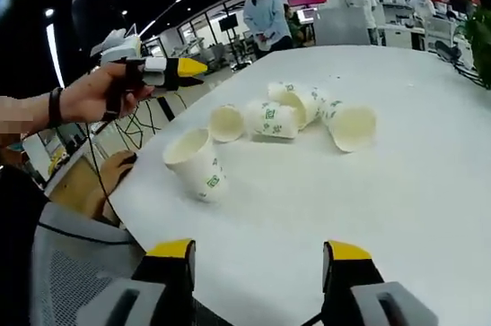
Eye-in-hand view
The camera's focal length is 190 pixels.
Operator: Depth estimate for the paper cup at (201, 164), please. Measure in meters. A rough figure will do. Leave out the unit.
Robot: 0.22
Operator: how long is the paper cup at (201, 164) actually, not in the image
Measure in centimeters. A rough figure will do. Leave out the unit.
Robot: 10
